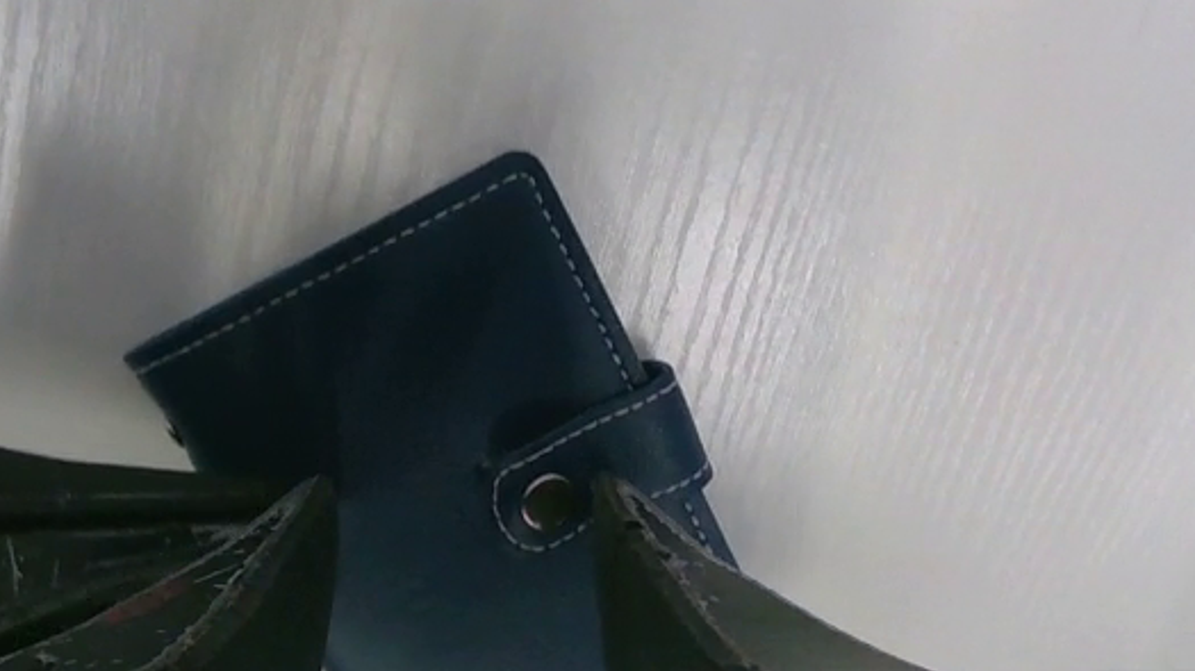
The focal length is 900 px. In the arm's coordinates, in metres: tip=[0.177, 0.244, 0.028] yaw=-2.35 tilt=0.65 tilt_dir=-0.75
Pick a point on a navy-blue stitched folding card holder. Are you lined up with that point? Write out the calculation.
Navy-blue stitched folding card holder: at (444, 365)
Where the gripper would land if lowered vertically: (465, 491)
Gap right in the picture ≈ -0.003 m
Gap up in the picture ≈ 0.022 m
Picture right, in the arm's axes = (cos(yaw), sin(yaw)) = (cos(-2.35), sin(-2.35)) = (-0.703, -0.711)
Picture up, in the arm's axes = (-sin(yaw), cos(yaw)) = (0.711, -0.703)
Move = gap right × picture right + gap up × picture up = -0.003 × (-0.703, -0.711) + 0.022 × (0.711, -0.703) = (0.018, -0.013) m
Goal = tip + move = (0.177, 0.244) + (0.018, -0.013) = (0.195, 0.231) m
Distance to move = √(0.018² + (-0.013)²) = 0.022 m
Lined up (within 0.02 m)? 0.022 ≥ 0.02, so no
